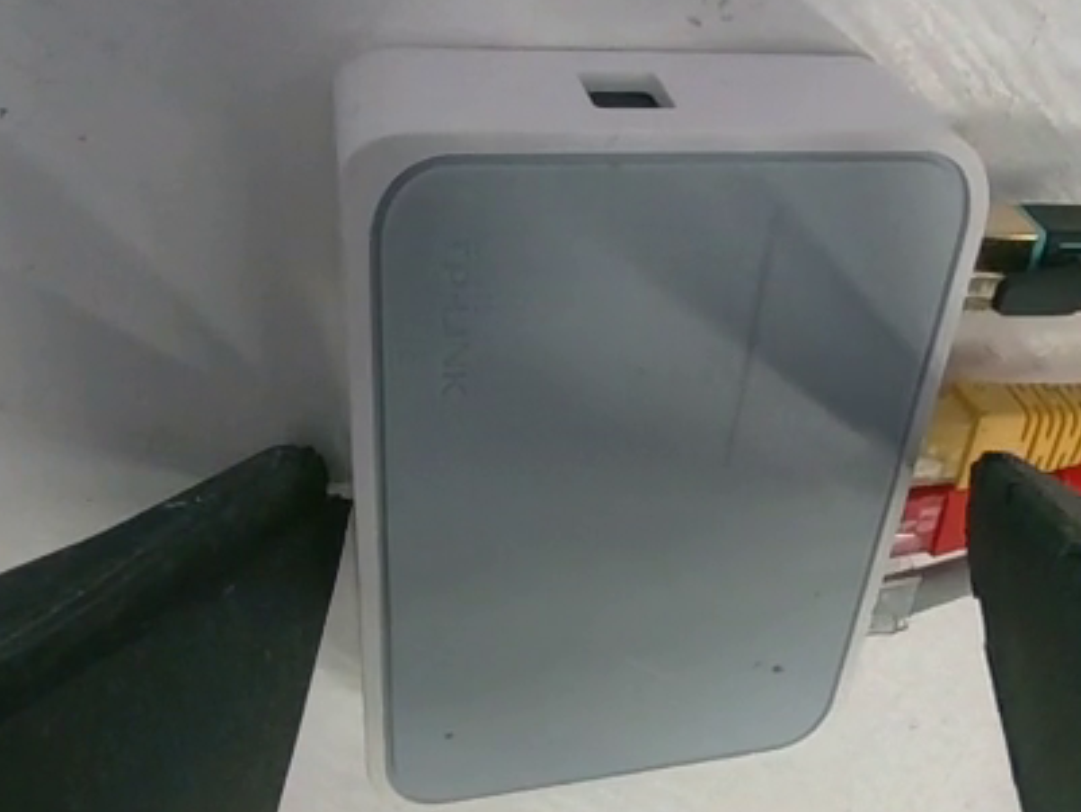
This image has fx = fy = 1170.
1. Which sits further from the lens, the black plug at pixel (1071, 260) or the switch at pixel (626, 459)? Answer in a sentence.
Seen from the camera, of the switch at pixel (626, 459) and the black plug at pixel (1071, 260) the further one is the black plug.
2. Depth of the yellow plug at pixel (1017, 419) from the viewer in inches? No need to be exact. Answer in a sentence.
In this image, the depth of the yellow plug at pixel (1017, 419) is roughly 6 inches.
